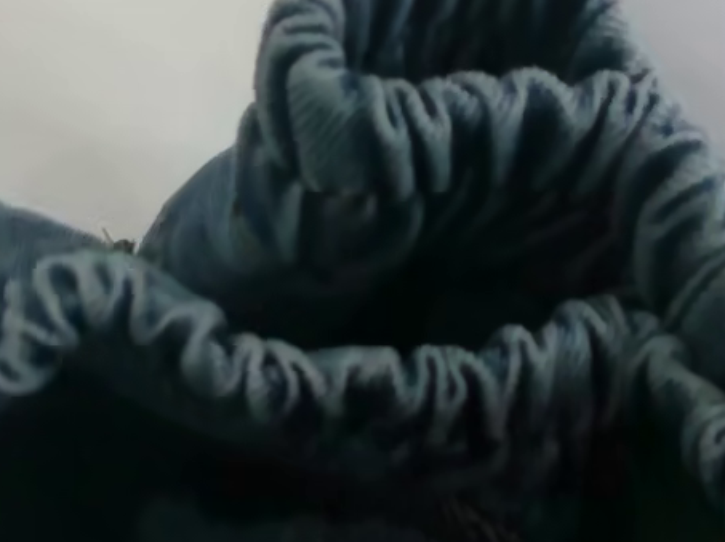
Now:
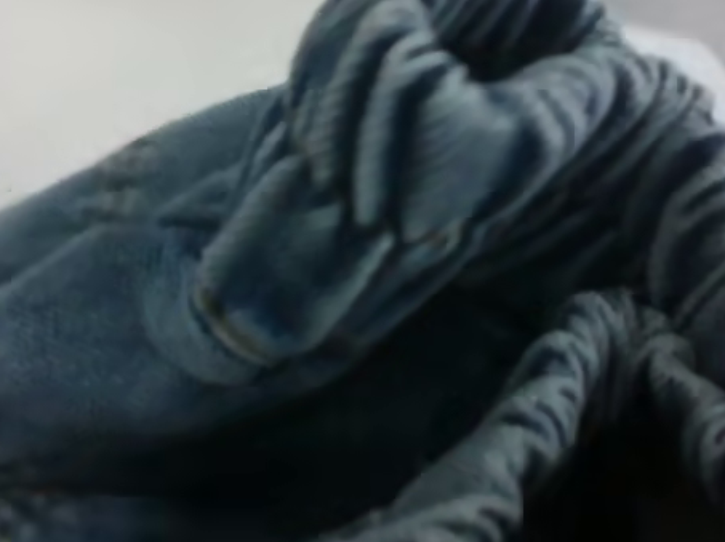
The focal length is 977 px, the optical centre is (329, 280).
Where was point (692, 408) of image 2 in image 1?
on the gripper
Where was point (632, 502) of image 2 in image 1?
on the gripper
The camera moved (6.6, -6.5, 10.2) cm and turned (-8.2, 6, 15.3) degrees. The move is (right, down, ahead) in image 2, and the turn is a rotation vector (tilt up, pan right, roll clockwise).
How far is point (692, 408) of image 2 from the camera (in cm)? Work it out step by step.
Match in image 1: it moves with the camera, so can't triangulate
Depth by eye ≈ 10.2 cm
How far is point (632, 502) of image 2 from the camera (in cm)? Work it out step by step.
Match in image 1: it moves with the camera, so can't triangulate
Depth by eye ≈ 10.2 cm
